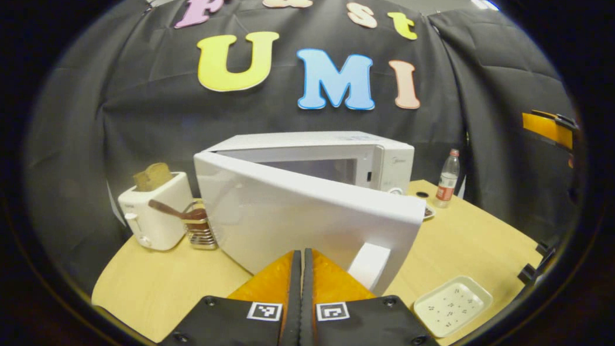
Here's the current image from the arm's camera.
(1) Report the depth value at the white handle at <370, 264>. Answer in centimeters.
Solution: approx. 11.4 centimeters
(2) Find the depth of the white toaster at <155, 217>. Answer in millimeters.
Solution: approx. 318 millimeters
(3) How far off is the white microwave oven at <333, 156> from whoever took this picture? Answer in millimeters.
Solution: approx. 366 millimeters
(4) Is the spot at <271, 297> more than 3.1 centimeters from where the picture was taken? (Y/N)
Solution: Y
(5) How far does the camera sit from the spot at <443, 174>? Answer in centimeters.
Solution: approx. 54.3 centimeters
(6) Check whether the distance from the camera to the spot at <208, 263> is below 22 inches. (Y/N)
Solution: Y
